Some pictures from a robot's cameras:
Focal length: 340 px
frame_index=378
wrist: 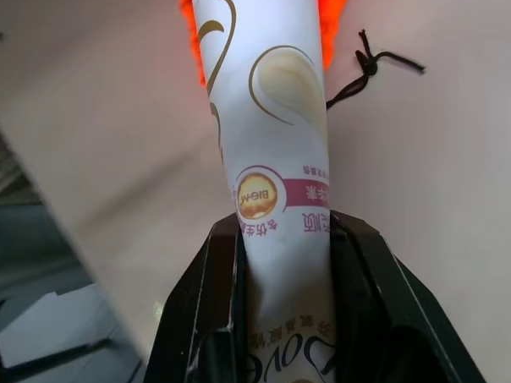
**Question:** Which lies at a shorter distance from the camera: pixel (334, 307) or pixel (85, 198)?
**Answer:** Of pixel (334, 307) and pixel (85, 198), the camera is closer to pixel (334, 307).

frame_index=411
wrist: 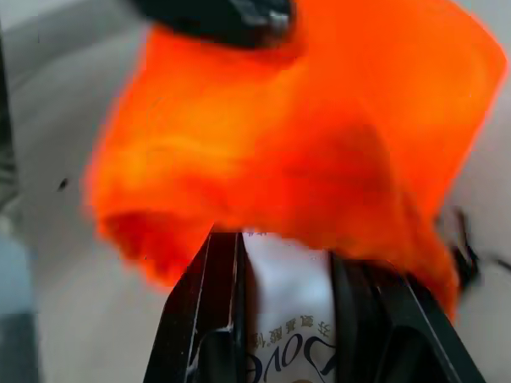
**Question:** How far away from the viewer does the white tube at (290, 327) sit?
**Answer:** The estimated depth of the white tube at (290, 327) from the camera is 7.0 centimeters.

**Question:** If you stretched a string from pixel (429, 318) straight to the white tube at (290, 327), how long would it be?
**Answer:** The estimated distance from the white tube at (290, 327) to pixel (429, 318) is 2.7 centimeters.

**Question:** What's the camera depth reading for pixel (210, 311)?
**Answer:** The distance from the camera to pixel (210, 311) is 6.1 centimeters.

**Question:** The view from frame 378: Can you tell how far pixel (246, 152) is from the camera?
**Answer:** Seen from the camera, pixel (246, 152) lies at a depth of 7.4 centimeters.

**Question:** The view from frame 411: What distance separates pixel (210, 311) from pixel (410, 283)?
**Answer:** The estimated distance from pixel (410, 283) to pixel (210, 311) is 4.0 centimeters.

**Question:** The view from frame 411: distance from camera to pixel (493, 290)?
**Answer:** The depth of pixel (493, 290) is 12.5 centimeters.

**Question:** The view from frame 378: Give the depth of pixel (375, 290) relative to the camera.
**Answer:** From the look of it, pixel (375, 290) is 6.1 centimeters from the camera.

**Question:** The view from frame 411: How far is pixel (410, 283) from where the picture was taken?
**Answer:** Looking through the camera, pixel (410, 283) is about 6.7 centimeters away.

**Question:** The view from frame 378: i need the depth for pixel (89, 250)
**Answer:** Pixel (89, 250) lies at roughly 15.3 centimeters from the camera.

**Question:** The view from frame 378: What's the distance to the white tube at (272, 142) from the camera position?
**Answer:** Measured from the camera, the white tube at (272, 142) is 7.3 centimeters away.

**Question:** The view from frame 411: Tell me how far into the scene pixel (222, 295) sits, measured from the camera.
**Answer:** Pixel (222, 295) lies at roughly 6.4 centimeters from the camera.

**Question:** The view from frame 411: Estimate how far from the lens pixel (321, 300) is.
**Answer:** From the look of it, pixel (321, 300) is 7.2 centimeters from the camera.

